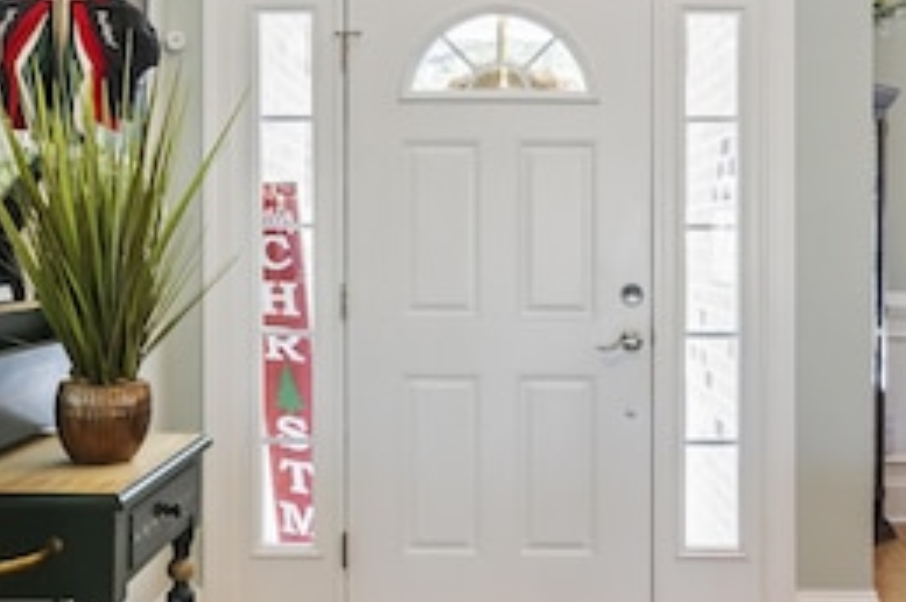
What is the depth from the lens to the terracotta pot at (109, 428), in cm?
185.8
